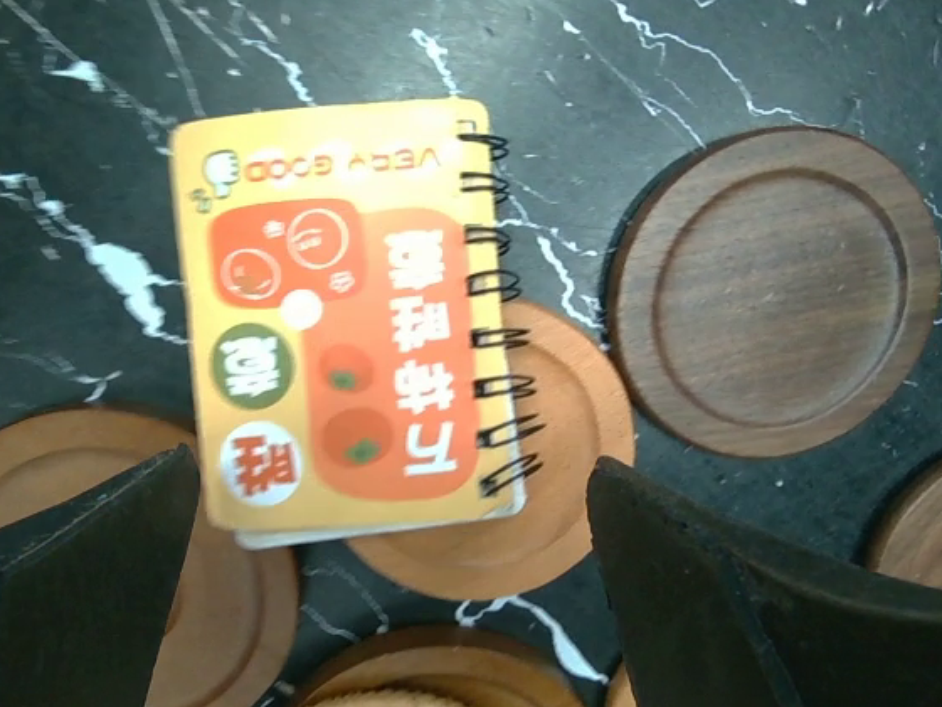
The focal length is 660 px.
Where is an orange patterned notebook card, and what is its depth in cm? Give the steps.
Location: (354, 391)
Endpoints: (326, 108), (369, 531)
Size in pixels = √((369 - 326)² + (531 - 108)²) = 425 px
True size ≈ 10.6 cm
Distance from the camera = focal length × true size / size in pixels = 660 × 10.6 / 425 = 16.5 cm
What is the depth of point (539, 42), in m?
0.167
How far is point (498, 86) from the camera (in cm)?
16.9
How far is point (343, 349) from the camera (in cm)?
16.5
